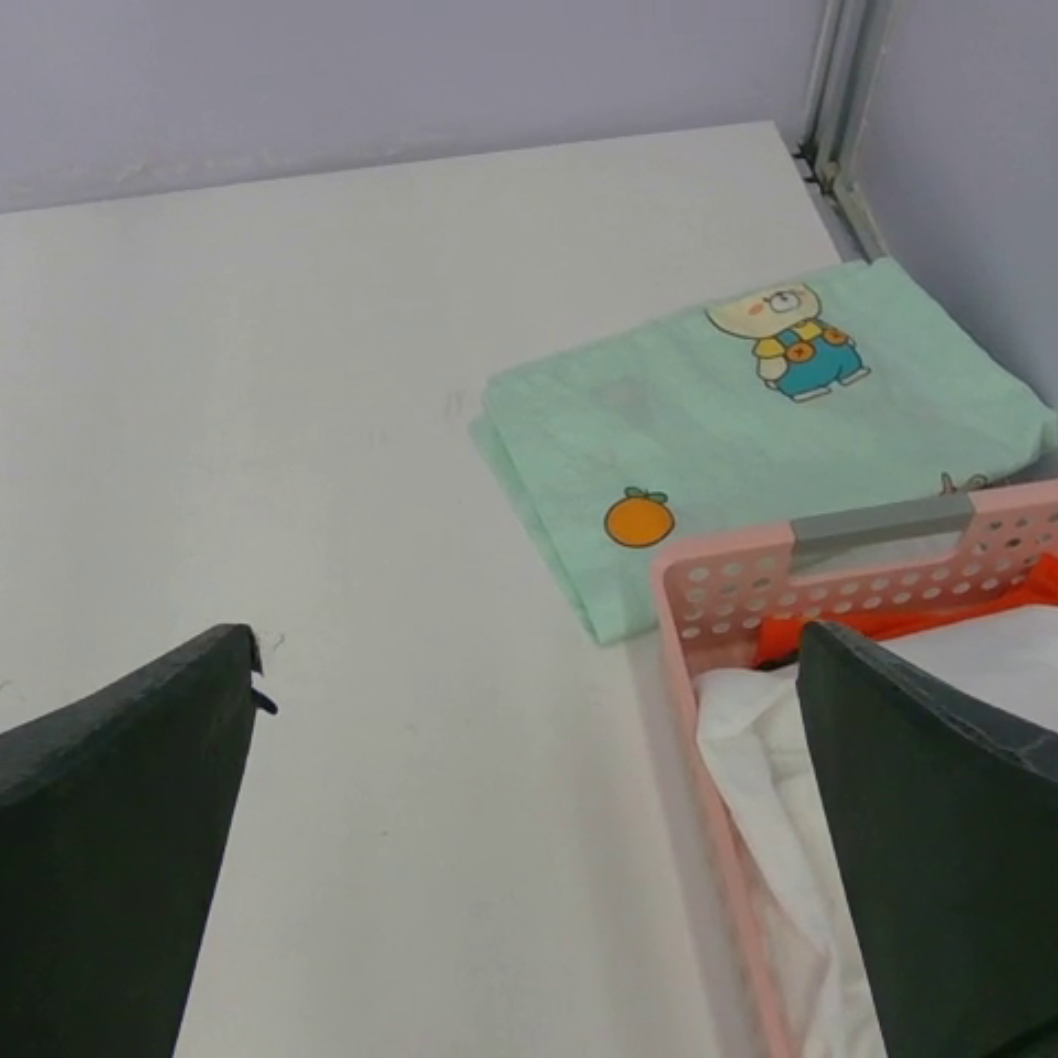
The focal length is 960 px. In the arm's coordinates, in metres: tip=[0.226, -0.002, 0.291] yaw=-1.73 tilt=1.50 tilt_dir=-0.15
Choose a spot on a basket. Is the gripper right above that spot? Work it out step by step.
Basket: at (931, 552)
Where the gripper would land: (562, 977)
Gap right in the image ≈ 0.165 m
Gap up in the image ≈ 0.160 m
Image right, in the arm's axes = (cos(yaw), sin(yaw)) = (cos(-1.73), sin(-1.73)) = (-0.159, -0.987)
Image up, in the arm's axes = (-sin(yaw), cos(yaw)) = (0.987, -0.159)
Move = gap right * image right + gap up * image up = 0.165 * (-0.159, -0.987) + 0.160 * (0.987, -0.159) = (0.132, -0.188) m
Target = tip + move = (0.226, -0.002) + (0.132, -0.188) = (0.358, -0.190) m
Distance to move = sqrt(0.132^2 + (-0.188)^2) = 0.230 m
Lined up (within 0.02 m)? 0.230 >= 0.02, so no
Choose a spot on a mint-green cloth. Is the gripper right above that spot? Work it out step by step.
Mint-green cloth: at (801, 397)
Where the gripper would land: (562, 977)
Gap right in the image ≈ 0.139 m
Gap up in the image ≈ 0.300 m
Image right, in the arm's axes = (cos(yaw), sin(yaw)) = (cos(-1.73), sin(-1.73)) = (-0.159, -0.987)
Image up, in the arm's axes = (-sin(yaw), cos(yaw)) = (0.987, -0.159)
Move = gap right * image right + gap up * image up = 0.139 * (-0.159, -0.987) + 0.300 * (0.987, -0.159) = (0.274, -0.185) m
Target = tip + move = (0.226, -0.002) + (0.274, -0.185) = (0.500, -0.187) m
Distance to move = sqrt(0.274^2 + (-0.185)^2) = 0.331 m
Lined up (within 0.02 m)? 0.331 >= 0.02, so no
